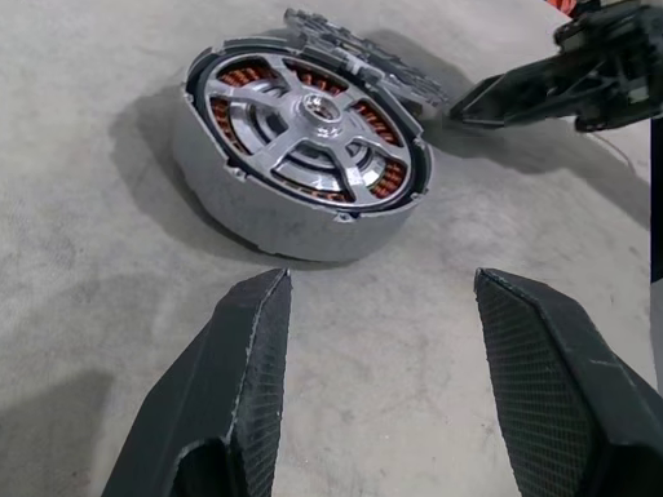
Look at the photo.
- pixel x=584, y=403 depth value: 63 millimetres
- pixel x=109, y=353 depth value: 127 millimetres
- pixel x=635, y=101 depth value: 232 millimetres
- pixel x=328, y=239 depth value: 163 millimetres
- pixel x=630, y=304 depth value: 238 millimetres
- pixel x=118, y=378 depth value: 124 millimetres
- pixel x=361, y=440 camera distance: 141 millimetres
